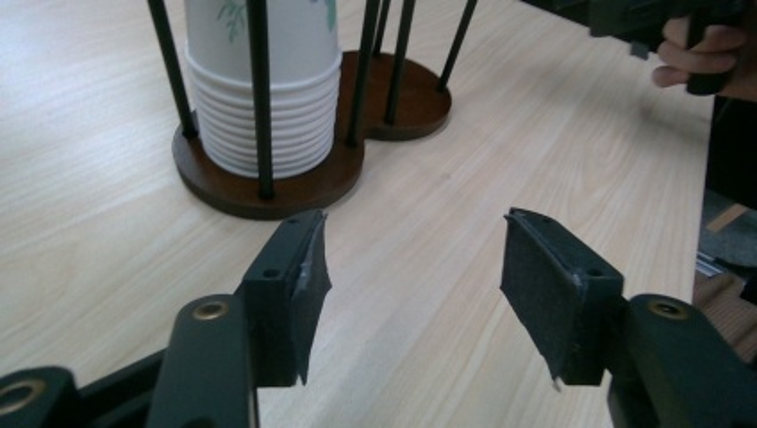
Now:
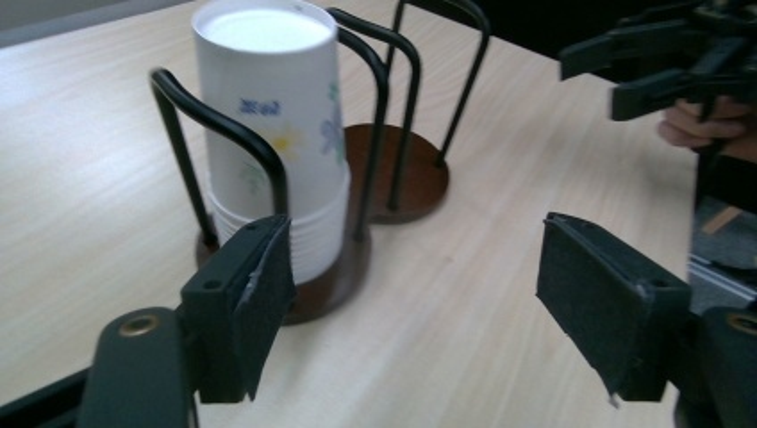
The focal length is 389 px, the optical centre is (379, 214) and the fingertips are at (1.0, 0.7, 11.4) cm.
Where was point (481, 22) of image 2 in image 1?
out of view
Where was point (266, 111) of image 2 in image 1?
out of view
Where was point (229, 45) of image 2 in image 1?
out of view
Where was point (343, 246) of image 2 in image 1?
[333, 148]
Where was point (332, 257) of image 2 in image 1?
[321, 154]
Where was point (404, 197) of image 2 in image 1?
[401, 113]
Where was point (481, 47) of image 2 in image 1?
out of view
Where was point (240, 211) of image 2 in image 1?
[217, 68]
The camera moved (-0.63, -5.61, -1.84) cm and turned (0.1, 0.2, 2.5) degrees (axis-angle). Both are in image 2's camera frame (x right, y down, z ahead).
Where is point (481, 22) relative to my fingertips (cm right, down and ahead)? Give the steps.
Same point in image 1: out of view, so can't triangulate
Estimated depth ≈ 23.7 cm
Right of the camera = (x - centre x) × depth / focal length = (481 - 379) × 23.7 / 389 = 6.2 cm
Down from the camera = (y - centre y) × depth / focal length = (22 - 214) × 23.7 / 389 = -11.7 cm
Offset = (right, down, depth) - fingertips = (6.2, -11.7, 23.7) - (1.0, 0.7, 11.4) = (5.2, -12.4, 12.3) cm
Would the fingertips close on that exact spot? no
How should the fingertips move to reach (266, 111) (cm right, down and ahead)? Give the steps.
Same point in image 1: out of view, so can't triangulate
Estimated depth ≈ 14.4 cm
Right of the camera = (x - centre x) × depth / focal length = (266 - 379) × 14.4 / 389 = -4.2 cm
Down from the camera = (y - centre y) × depth / focal length = (111 - 214) × 14.4 / 389 = -3.8 cm
Offset = (right, down, depth) - fingertips = (-4.2, -3.8, 14.4) - (1.0, 0.7, 11.4) = (-5.2, -4.5, 3.0) cm
Would the fingertips close on that exact spot? no
